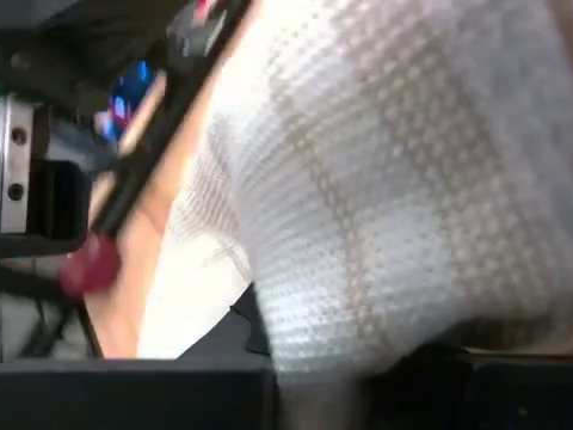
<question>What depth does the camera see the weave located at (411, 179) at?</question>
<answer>7.0 centimeters</answer>
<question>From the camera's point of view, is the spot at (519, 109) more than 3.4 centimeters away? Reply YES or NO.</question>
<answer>YES</answer>
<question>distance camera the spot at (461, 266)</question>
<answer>6.6 centimeters</answer>
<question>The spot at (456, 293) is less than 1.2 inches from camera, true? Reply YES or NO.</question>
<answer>NO</answer>
